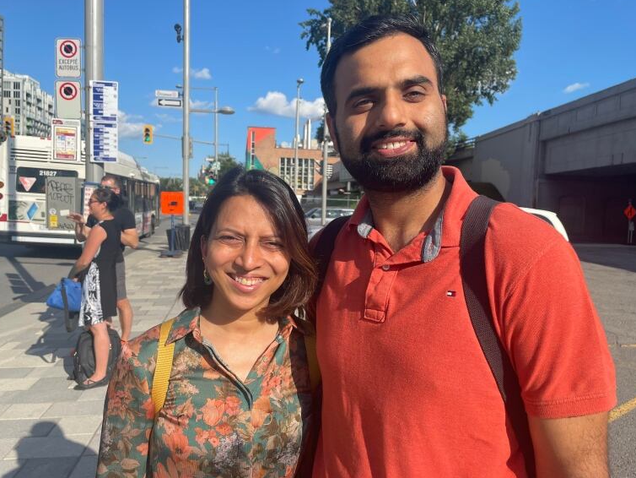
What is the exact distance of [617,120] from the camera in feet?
60.4

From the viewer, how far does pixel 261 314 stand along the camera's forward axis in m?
1.89

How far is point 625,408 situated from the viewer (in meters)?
4.32

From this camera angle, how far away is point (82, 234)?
20.5 feet

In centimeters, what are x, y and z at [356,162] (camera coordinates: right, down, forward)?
(12, -24, 158)

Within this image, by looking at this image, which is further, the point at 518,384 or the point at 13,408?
the point at 13,408

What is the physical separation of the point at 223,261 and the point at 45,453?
105 inches

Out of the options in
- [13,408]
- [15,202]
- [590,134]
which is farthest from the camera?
[590,134]

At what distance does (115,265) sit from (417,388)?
4.57m

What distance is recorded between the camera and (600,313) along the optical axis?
836 centimetres

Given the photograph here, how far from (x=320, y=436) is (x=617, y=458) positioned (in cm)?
281

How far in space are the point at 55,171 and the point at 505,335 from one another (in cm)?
1442

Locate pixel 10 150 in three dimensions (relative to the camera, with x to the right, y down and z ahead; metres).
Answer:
(-8.12, -2.33, 13.09)

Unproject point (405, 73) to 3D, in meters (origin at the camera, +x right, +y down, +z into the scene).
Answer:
(0.27, -0.51, 1.54)

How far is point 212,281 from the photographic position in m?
1.99

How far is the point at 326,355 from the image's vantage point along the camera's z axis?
1.54m

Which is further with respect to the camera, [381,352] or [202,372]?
[202,372]

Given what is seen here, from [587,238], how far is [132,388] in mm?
27139

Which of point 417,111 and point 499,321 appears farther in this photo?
point 417,111

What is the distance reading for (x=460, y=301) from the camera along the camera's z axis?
1248 millimetres

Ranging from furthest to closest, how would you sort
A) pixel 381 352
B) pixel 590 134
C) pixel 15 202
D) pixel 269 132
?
pixel 269 132 > pixel 590 134 > pixel 15 202 > pixel 381 352

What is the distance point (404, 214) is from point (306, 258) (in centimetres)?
46

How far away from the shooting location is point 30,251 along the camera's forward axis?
49.7 ft
